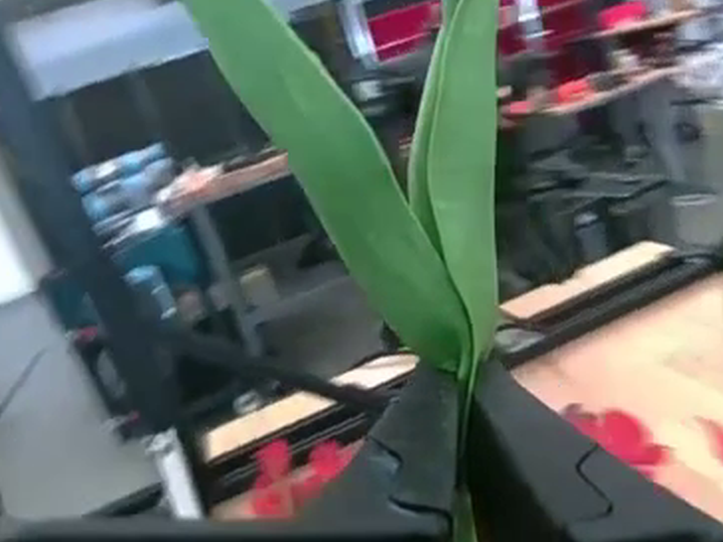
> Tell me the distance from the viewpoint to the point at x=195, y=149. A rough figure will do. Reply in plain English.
4.5 m, roughly.
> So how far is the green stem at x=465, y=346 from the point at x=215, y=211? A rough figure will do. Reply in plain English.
I get 2.9 m.
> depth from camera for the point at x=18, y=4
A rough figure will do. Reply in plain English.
Roughly 4.3 m from the viewpoint.
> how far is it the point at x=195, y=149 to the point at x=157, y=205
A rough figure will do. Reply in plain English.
My estimate is 1.9 m.
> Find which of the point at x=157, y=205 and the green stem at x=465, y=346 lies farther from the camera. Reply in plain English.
I'd go with the point at x=157, y=205.
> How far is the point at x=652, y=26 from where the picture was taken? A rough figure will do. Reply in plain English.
It's about 3.7 m away.
